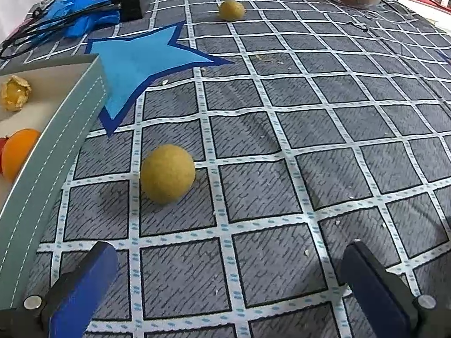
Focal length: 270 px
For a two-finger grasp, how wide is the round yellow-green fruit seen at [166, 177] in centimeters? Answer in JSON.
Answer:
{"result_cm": 2.7}
